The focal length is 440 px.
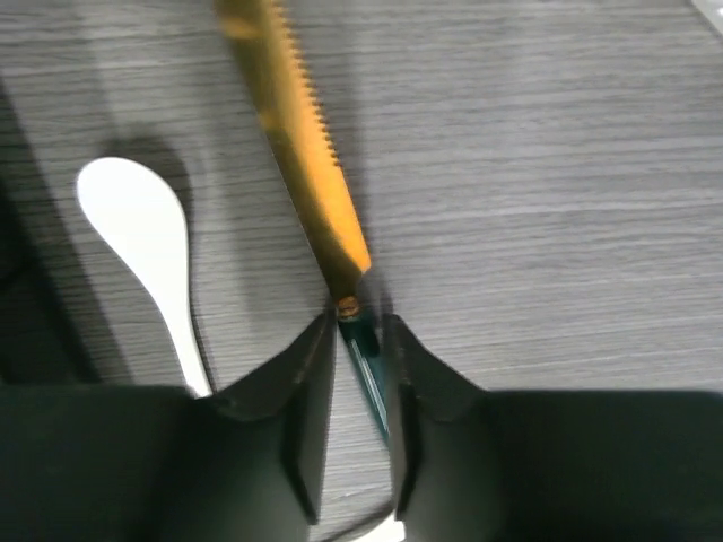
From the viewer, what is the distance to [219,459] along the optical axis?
5.0cm

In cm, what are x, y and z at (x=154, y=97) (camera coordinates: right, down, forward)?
(-5.3, -4.4, 11.1)

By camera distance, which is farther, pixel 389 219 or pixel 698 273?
pixel 698 273

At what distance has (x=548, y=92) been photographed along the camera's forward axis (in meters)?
0.119

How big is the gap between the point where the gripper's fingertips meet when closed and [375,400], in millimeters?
33

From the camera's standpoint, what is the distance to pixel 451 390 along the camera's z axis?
0.277 ft

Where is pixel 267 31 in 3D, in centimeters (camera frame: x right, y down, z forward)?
(-2.3, -5.7, 10.4)

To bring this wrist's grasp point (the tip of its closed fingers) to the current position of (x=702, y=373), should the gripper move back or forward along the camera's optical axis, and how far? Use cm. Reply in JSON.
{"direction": "forward", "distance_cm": 3.1}

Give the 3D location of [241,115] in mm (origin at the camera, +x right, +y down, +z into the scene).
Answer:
(-32, -40, 115)

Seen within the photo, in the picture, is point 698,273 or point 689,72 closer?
point 689,72

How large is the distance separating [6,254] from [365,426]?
5.26 inches

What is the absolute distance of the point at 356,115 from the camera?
0.118m

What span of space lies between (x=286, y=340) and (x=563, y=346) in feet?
0.336

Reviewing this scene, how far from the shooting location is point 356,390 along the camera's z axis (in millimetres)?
167

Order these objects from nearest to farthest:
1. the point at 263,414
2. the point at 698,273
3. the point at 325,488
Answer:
the point at 263,414
the point at 698,273
the point at 325,488

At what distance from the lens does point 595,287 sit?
0.502 feet

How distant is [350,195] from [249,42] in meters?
0.047

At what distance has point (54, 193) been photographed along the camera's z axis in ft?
0.395

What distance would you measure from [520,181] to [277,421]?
0.328ft

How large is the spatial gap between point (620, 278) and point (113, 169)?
6.27 inches

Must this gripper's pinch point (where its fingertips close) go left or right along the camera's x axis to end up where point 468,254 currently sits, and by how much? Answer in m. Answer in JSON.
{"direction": "right", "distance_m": 0.036}

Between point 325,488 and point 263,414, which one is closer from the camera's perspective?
point 263,414

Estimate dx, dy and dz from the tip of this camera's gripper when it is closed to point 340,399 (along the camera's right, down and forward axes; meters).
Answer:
(-0.006, 0.031, 0.019)

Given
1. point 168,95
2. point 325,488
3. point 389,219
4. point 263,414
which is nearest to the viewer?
point 263,414

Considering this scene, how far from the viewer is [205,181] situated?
123 mm

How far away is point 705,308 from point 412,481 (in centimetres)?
14.6

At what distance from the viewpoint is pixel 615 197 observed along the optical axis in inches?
5.37
